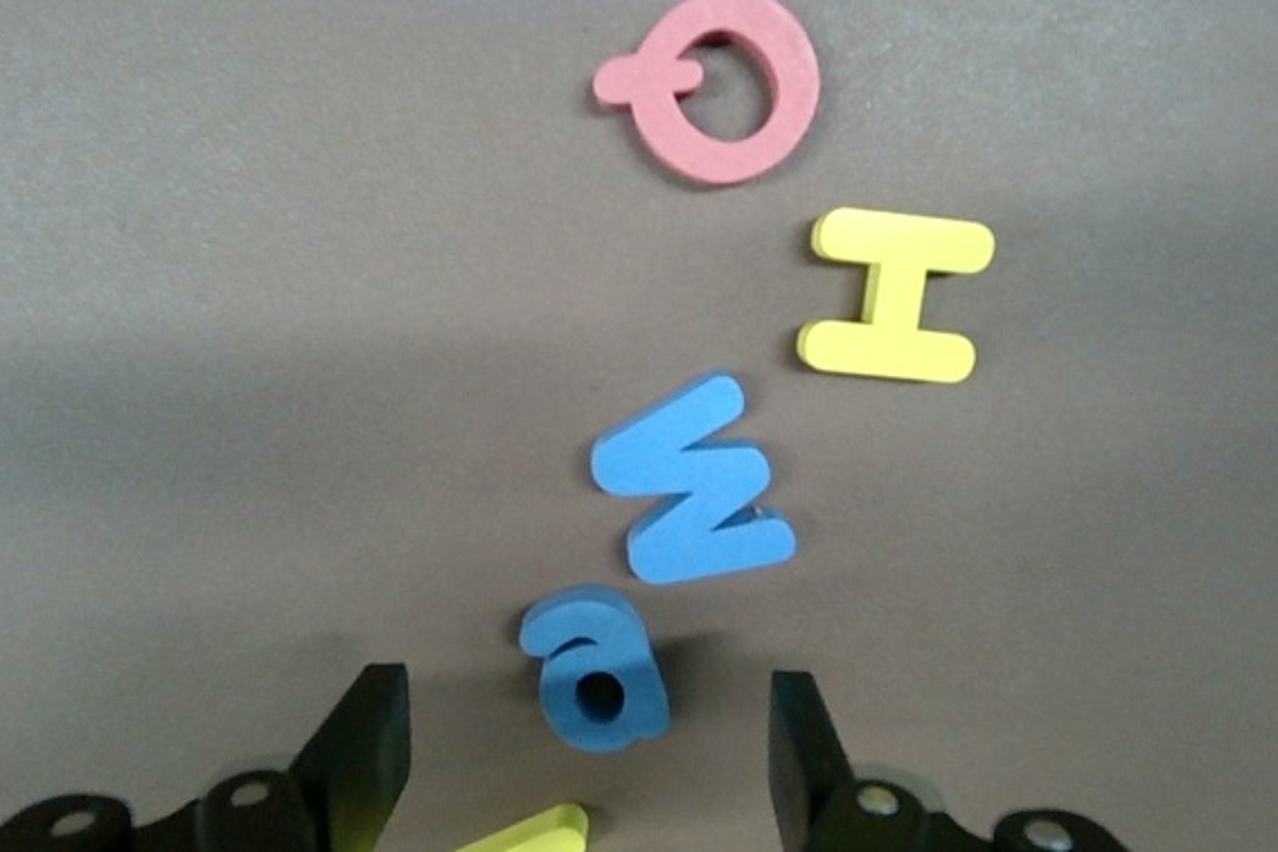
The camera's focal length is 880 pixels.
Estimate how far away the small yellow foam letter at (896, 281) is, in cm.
16.1
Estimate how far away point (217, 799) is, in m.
0.11
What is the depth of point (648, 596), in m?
0.18
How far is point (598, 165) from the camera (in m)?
0.16
